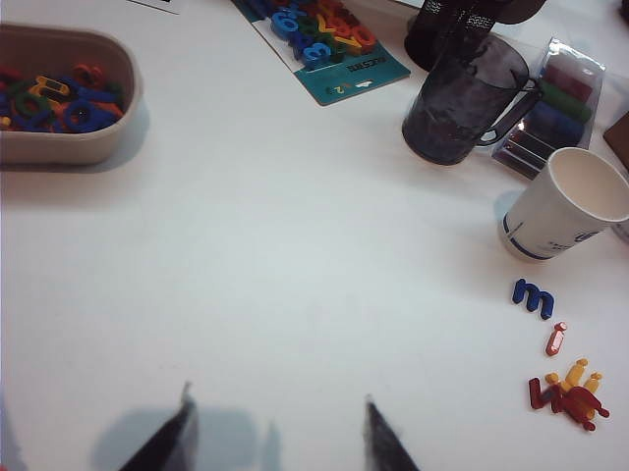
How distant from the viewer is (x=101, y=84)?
0.36 metres

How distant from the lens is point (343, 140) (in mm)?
423

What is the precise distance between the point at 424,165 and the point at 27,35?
13.60 inches

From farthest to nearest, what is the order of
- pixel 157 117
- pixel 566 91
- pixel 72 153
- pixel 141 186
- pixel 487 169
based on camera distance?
pixel 566 91 → pixel 487 169 → pixel 157 117 → pixel 141 186 → pixel 72 153

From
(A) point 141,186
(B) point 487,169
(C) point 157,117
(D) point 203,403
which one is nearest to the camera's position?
(D) point 203,403

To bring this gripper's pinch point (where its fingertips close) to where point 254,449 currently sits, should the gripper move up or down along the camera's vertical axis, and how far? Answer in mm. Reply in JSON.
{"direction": "down", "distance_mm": 92}

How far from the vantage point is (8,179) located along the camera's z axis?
0.32 meters

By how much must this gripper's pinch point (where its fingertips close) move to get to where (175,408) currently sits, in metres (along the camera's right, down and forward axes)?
(-0.078, 0.068, 0.173)

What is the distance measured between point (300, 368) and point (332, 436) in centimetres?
4.6

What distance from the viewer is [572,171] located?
371 mm

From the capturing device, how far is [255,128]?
0.40 meters

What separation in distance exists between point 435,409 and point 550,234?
0.17 m

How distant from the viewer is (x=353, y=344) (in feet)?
1.04

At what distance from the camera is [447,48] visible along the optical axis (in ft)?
1.26

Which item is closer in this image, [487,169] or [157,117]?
[157,117]

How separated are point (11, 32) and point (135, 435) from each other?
0.30m

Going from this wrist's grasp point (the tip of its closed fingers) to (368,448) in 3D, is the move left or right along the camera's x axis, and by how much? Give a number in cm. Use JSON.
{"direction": "right", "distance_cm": 3.9}

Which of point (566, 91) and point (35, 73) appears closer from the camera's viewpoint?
point (35, 73)

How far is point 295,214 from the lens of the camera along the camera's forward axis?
36.5 cm

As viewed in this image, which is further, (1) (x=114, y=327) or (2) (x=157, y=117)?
(2) (x=157, y=117)

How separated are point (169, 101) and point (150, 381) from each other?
241 mm

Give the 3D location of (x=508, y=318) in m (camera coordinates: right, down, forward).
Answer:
(0.153, 0.069, 0.365)

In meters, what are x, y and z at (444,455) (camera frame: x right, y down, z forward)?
(0.082, 0.146, 0.295)

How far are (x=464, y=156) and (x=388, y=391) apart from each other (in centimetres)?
24.7

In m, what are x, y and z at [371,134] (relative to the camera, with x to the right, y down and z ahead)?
(0.051, -0.097, 0.438)

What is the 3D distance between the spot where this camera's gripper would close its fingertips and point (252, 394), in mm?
202

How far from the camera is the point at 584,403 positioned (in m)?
0.33
